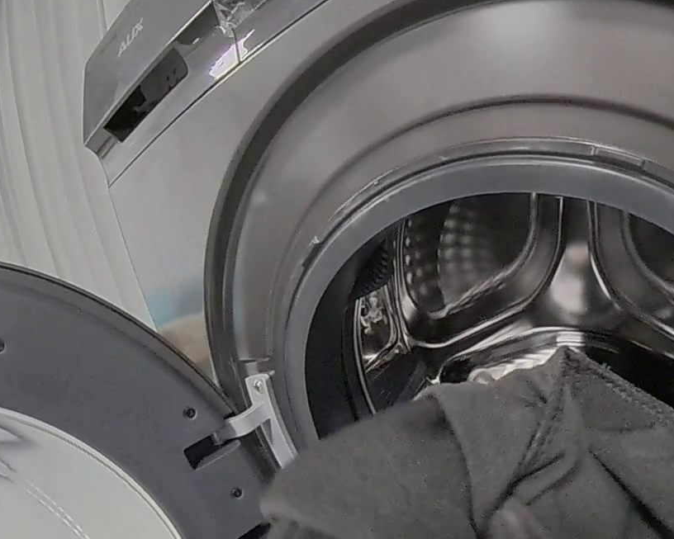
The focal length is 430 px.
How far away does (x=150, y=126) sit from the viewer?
303 mm

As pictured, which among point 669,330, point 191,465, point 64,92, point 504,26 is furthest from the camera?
point 64,92

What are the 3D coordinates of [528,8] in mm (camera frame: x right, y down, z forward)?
(71, -105, 143)

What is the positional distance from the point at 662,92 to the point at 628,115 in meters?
0.02

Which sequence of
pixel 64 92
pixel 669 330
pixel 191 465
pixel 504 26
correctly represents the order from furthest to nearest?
pixel 64 92, pixel 669 330, pixel 191 465, pixel 504 26

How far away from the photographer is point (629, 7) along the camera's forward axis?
118mm

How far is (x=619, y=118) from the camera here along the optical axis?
136 millimetres

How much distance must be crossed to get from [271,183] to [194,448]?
7.36 inches

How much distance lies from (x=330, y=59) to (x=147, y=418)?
244 millimetres

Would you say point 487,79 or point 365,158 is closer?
point 487,79

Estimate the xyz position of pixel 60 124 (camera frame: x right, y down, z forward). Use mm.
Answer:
(-962, -479, 1355)

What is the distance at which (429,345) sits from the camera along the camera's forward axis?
0.57 metres

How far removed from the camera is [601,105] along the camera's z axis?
0.459 feet

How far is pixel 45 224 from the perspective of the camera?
1665 mm

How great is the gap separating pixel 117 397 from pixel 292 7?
25.0cm

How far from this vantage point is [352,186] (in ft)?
0.73

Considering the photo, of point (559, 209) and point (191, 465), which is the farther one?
point (559, 209)

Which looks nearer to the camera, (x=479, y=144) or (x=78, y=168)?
(x=479, y=144)

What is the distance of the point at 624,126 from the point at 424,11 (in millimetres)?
98

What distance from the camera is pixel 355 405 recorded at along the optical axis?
13.36 inches

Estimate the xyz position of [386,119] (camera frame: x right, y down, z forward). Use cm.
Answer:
(2.2, -7.3, 20.0)

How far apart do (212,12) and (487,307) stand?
0.42 meters

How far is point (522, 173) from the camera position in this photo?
161 mm
